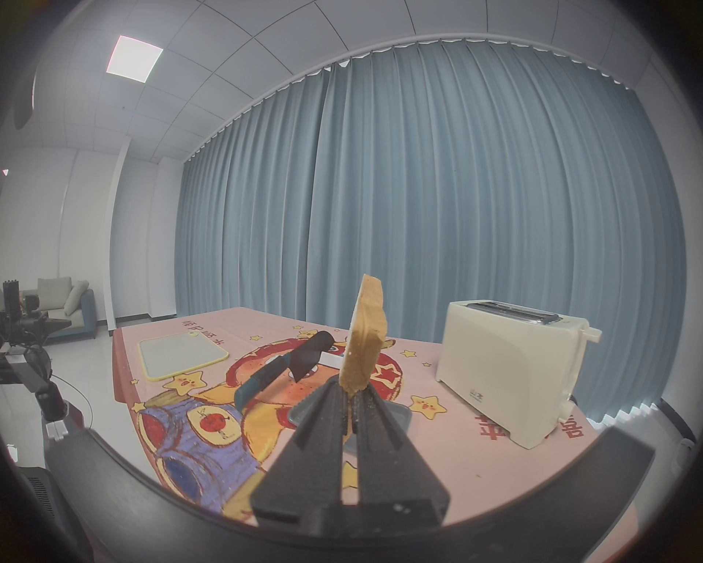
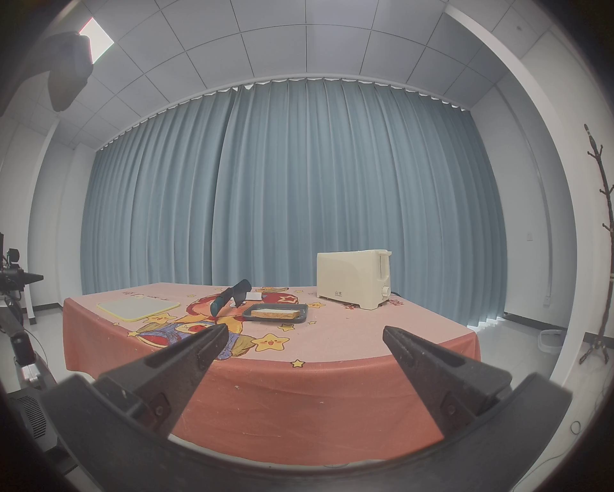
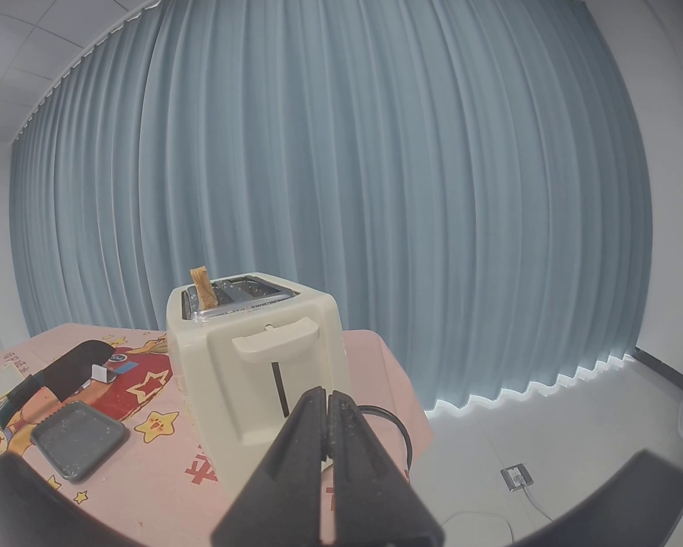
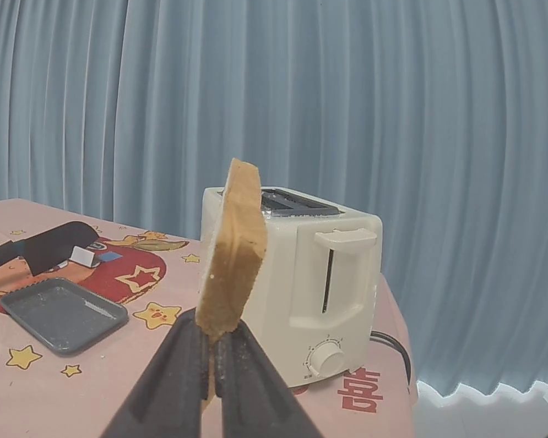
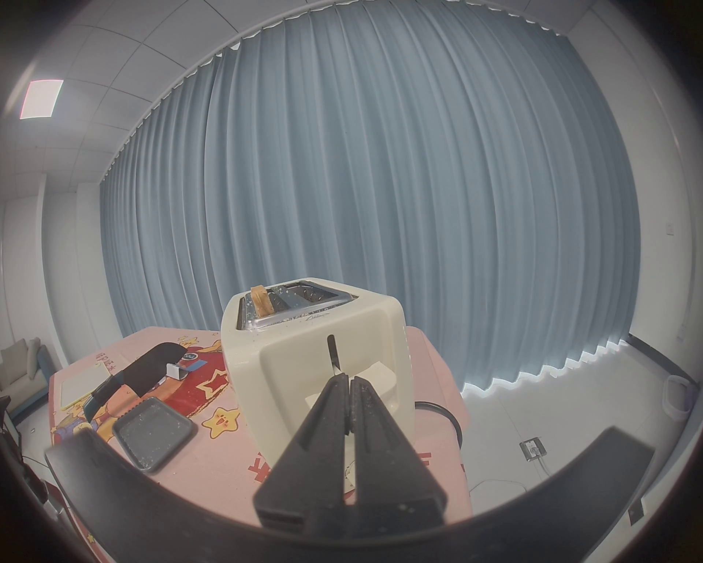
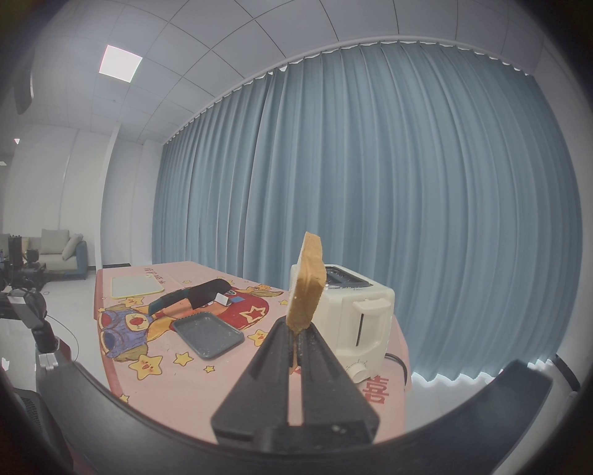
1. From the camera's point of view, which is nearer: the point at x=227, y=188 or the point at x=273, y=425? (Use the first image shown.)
The point at x=273, y=425.
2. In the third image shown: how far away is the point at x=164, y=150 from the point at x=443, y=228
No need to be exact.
1406 mm.
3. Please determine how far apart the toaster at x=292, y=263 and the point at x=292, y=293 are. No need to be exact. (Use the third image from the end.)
25 mm.
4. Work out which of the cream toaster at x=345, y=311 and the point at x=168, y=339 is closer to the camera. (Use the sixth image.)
The cream toaster at x=345, y=311.
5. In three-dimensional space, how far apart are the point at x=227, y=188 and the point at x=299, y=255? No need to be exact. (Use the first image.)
1357 mm.
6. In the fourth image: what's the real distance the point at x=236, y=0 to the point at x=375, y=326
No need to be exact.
1190 mm.
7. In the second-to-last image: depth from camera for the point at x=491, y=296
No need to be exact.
853 mm.
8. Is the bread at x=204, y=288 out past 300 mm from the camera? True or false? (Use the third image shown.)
False.
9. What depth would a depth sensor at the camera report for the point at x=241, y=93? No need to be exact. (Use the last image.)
1501 mm.
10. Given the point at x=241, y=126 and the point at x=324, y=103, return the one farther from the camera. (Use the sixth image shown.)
The point at x=241, y=126.
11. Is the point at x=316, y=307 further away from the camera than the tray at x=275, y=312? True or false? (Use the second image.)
True.
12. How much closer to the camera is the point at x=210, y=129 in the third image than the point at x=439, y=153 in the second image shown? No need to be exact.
467 mm.
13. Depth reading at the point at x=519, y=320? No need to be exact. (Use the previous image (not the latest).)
837 mm.
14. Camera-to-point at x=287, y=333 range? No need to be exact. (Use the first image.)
570 mm.
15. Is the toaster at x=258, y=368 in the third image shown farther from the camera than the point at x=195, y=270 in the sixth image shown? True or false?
False.
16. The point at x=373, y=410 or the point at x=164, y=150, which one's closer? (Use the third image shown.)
The point at x=373, y=410.
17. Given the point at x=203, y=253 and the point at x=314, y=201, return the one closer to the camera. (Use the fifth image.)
The point at x=314, y=201.
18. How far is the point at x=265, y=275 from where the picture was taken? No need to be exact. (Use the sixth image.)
1275 mm.
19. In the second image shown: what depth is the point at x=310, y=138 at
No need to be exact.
1320 mm.
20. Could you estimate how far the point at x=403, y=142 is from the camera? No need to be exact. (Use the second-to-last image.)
773 mm.
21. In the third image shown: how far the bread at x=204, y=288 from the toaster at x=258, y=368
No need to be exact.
76 mm.
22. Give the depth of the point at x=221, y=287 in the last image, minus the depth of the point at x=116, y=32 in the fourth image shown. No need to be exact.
-572 mm.
